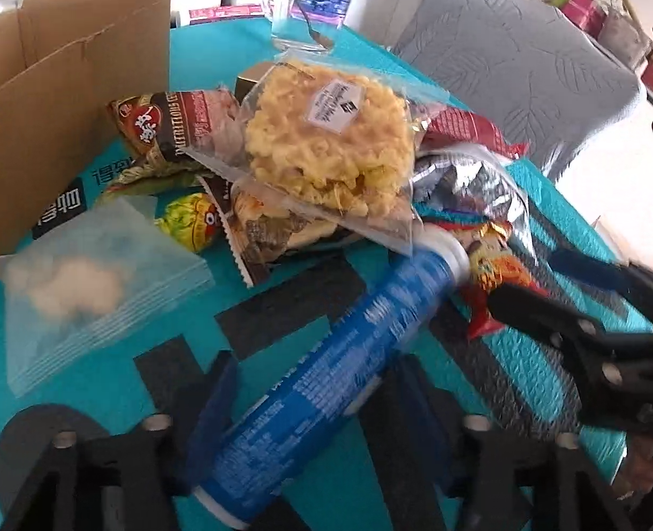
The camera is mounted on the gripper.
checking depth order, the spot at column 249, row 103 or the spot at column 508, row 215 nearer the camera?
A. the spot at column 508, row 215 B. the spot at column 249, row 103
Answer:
B
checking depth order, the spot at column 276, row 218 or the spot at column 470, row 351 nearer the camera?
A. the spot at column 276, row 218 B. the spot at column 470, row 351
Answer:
A
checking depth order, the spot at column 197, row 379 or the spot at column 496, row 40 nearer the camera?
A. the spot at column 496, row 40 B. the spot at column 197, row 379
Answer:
B
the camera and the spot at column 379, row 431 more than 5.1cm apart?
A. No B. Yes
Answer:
B
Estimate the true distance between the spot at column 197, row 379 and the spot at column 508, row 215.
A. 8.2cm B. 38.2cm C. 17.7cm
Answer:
C
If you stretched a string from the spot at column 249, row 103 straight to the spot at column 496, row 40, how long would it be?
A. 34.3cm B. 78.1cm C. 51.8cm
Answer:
C
